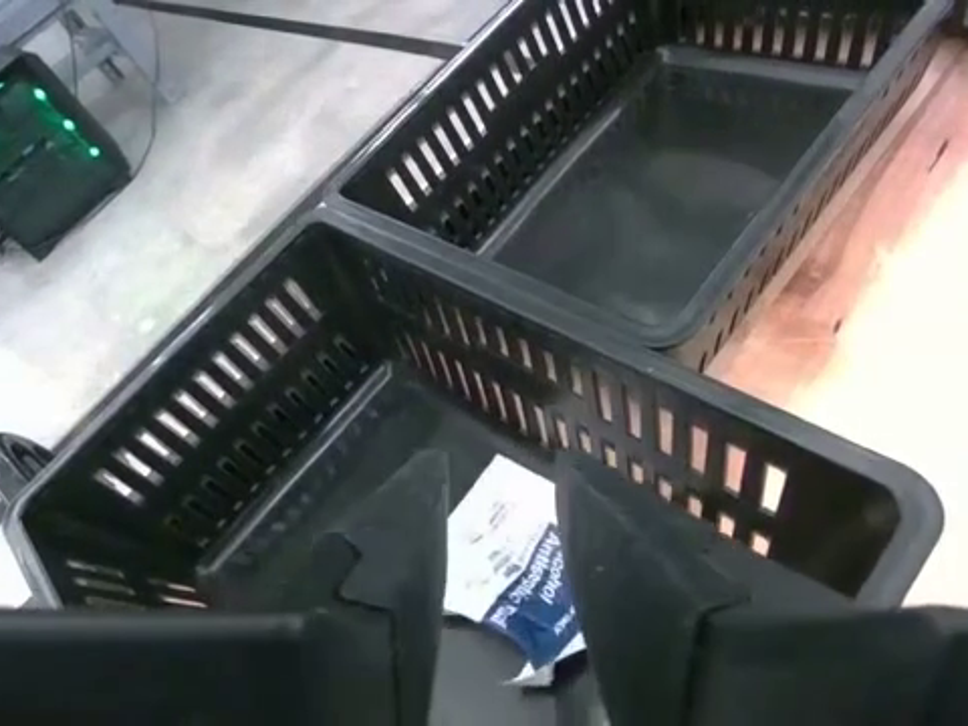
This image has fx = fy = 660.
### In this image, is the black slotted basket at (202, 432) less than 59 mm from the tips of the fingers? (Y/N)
N

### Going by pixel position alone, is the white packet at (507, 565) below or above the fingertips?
below

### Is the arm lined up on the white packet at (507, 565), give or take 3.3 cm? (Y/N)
N

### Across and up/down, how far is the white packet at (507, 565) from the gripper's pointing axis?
5 mm right; 44 mm down

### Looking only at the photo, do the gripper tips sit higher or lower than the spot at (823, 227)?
lower

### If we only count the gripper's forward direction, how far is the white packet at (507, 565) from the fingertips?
36 mm

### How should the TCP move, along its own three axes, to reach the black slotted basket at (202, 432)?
77 mm left; 22 mm down; 66 mm forward

